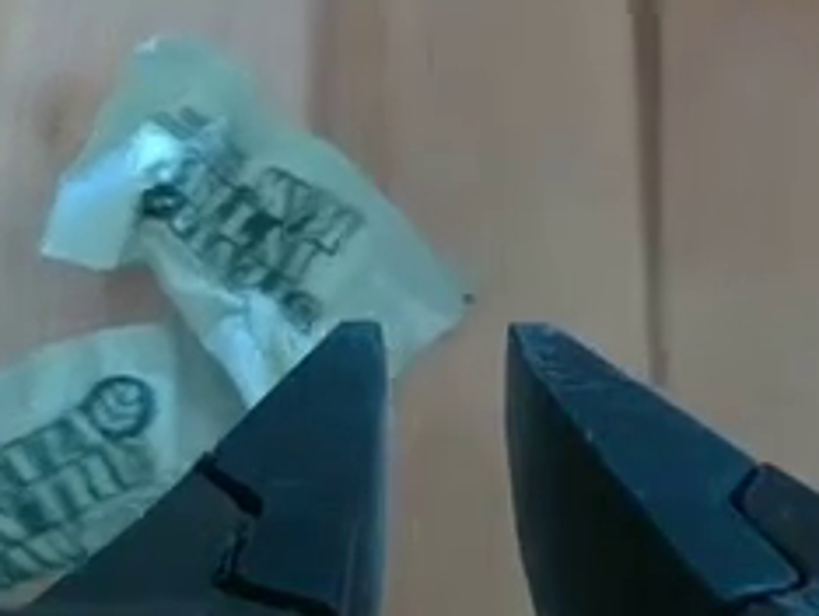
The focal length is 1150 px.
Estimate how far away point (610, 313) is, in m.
0.14
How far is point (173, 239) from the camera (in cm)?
14.2
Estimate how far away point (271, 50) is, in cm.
15.6
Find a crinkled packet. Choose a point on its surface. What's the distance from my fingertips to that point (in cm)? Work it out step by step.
Where the fingertips would meet: at (471, 385), depth: about 10.9 cm
Crinkled packet: at (208, 194), depth: about 14.4 cm
Forward = object depth - fingertip depth = 14.4 - 10.9 = 3.5 cm
Right of the fingertips: about -3.0 cm
Down from the fingertips: about -1.8 cm
Total distance = sqrt(forward^2 + right^2 + down^2) = sqrt(3.5^2 + (-3.0)^2 + (-1.8)^2) = 4.9 cm
